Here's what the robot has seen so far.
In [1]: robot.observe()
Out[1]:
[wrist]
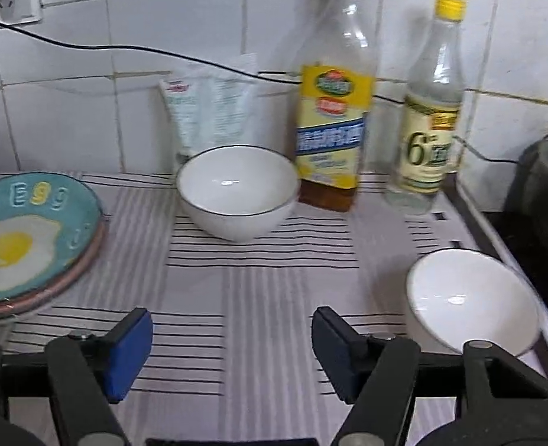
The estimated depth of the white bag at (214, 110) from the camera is 17.4 in.
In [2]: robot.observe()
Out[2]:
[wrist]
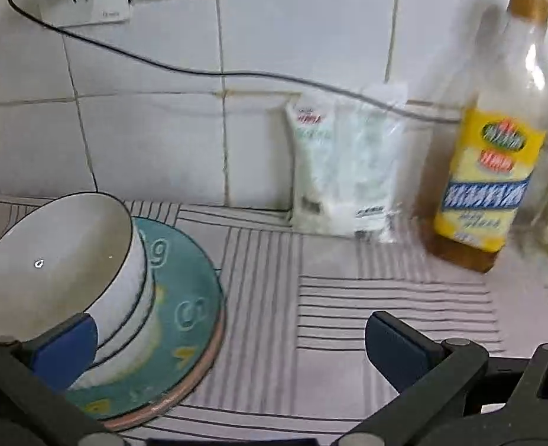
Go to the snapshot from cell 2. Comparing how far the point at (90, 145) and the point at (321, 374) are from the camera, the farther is the point at (90, 145).
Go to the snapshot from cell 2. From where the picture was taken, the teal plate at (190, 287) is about 13.2 in away.
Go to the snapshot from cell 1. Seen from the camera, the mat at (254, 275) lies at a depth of 16.0 in.
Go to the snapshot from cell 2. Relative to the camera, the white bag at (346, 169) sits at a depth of 14.6 in.
